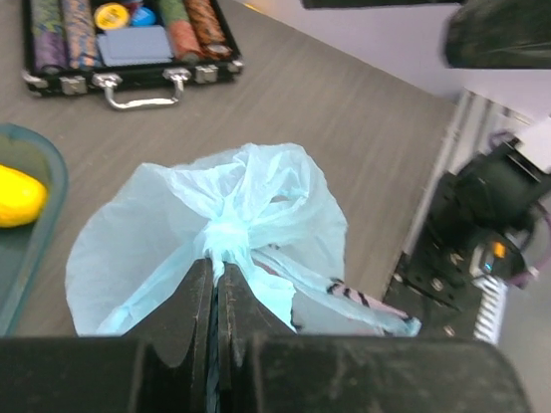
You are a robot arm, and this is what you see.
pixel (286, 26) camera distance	76.5 centimetres.
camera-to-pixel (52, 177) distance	39.5 centimetres.
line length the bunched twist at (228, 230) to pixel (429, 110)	64.2 centimetres.
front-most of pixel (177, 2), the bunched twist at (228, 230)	The bunched twist at (228, 230).
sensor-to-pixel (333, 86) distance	70.0 centimetres.
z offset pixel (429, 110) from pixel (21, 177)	30.7 centimetres.
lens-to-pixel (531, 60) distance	10.8 centimetres.
